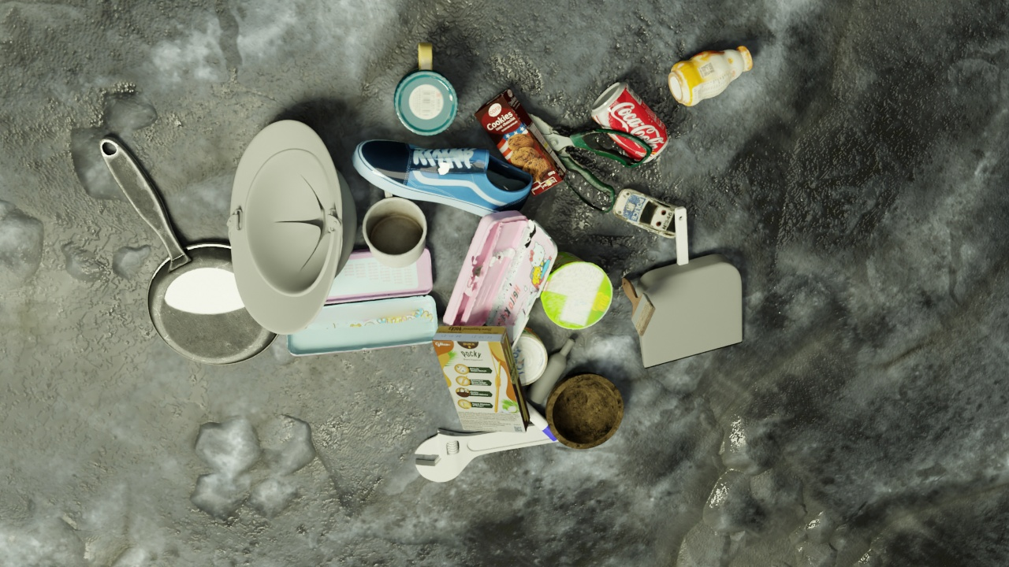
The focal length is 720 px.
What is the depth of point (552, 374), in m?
1.101
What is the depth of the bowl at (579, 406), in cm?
112.6
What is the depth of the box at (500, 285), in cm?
99.6
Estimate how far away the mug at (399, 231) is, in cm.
99.0
